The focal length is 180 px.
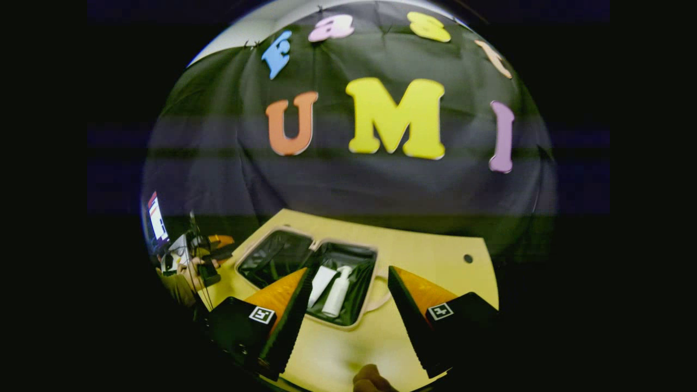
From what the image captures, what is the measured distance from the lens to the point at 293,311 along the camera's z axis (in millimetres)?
93

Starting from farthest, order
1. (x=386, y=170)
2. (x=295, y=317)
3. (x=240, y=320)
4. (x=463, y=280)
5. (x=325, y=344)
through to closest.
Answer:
(x=386, y=170)
(x=463, y=280)
(x=325, y=344)
(x=295, y=317)
(x=240, y=320)

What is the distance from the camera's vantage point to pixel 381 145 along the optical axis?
63.7cm

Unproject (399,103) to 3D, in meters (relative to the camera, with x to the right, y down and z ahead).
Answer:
(0.200, -0.455, 0.526)

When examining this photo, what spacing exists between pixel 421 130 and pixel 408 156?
0.128 m

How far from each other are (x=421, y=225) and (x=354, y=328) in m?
0.556

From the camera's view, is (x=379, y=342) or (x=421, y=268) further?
(x=421, y=268)

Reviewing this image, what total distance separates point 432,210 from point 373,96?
570 mm

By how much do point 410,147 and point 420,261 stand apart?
47.3 cm

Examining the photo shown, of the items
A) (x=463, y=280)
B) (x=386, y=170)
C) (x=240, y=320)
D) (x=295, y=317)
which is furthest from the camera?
(x=386, y=170)

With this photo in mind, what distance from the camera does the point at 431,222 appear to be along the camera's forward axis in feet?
2.347

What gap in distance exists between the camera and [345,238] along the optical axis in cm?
72.2

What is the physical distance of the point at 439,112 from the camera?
483mm

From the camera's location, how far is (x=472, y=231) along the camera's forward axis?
658mm

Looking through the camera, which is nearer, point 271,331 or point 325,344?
point 271,331

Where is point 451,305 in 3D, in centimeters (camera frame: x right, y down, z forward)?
(6.1, 6.0, 7.6)

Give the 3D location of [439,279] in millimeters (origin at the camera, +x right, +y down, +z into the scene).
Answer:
(306, 245, 485)

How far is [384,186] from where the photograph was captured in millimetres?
709

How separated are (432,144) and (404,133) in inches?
4.44

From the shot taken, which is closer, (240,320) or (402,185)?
(240,320)

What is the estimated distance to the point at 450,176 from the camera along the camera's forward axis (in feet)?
1.927

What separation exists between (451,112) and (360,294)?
75.2 centimetres

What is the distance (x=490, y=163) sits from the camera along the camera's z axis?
19.29 inches
